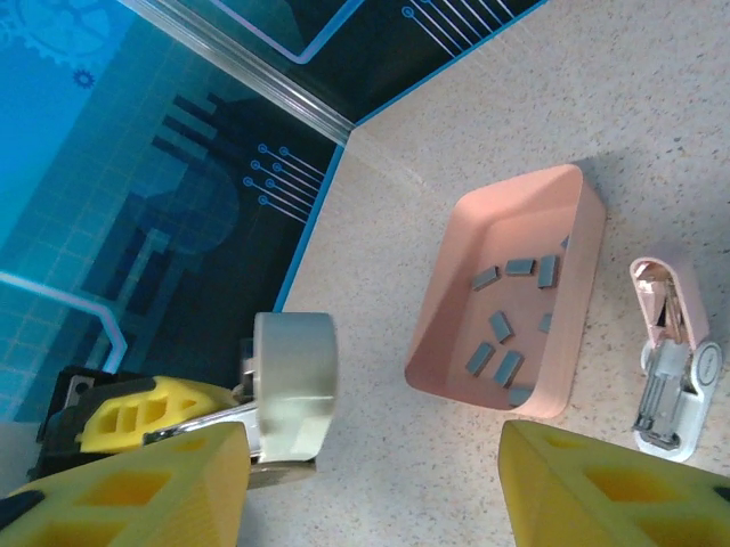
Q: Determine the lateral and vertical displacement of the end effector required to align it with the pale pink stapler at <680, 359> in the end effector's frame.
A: 15.9 cm right / 6.6 cm down.
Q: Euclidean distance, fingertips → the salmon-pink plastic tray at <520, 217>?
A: 33.9 cm.
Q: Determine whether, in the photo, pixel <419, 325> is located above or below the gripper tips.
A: Above.
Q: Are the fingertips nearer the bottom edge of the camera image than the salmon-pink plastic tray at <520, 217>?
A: Yes.
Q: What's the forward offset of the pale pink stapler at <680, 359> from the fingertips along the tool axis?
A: 11.8 cm.
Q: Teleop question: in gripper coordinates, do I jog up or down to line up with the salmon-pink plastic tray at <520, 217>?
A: Down.
